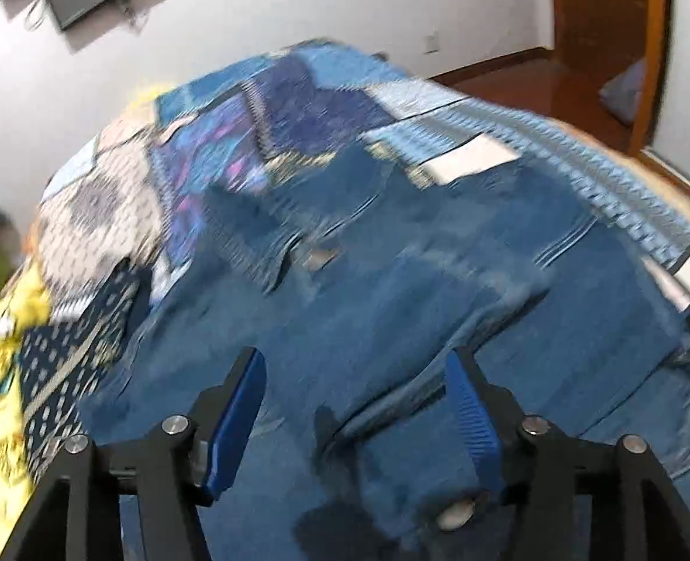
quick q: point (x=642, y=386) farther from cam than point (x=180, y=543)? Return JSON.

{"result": true}

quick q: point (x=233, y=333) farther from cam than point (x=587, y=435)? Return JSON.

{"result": true}

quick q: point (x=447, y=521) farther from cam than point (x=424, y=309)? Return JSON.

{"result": false}

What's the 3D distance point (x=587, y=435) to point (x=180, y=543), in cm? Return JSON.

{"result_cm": 20.2}

